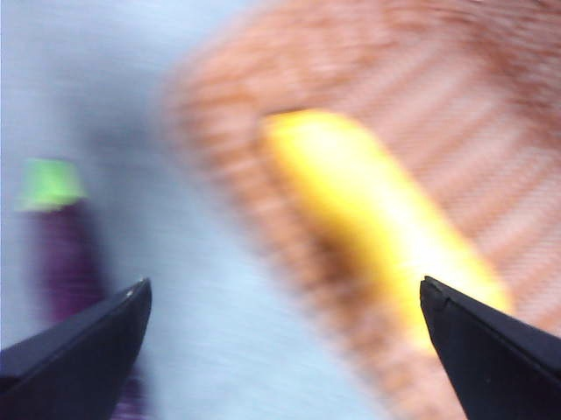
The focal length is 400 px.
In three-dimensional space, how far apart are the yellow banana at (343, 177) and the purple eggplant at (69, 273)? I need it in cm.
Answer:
approx. 17.3cm
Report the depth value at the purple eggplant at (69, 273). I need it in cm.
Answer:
approx. 22.7cm
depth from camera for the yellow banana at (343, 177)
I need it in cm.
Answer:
approx. 25.9cm
